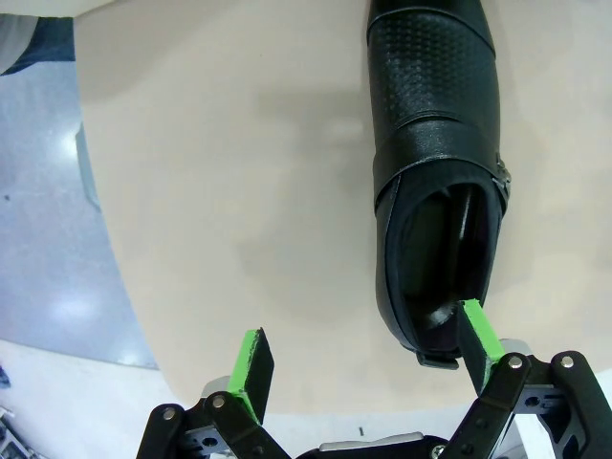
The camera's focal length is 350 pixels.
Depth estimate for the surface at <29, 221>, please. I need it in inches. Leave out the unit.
54.2

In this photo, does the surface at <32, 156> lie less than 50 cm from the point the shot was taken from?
nope

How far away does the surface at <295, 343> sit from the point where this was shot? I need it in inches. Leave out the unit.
12.4

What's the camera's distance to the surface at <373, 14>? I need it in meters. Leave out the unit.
0.177

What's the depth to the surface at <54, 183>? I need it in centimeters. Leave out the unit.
127.4

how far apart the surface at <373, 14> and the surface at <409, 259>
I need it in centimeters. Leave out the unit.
14.8

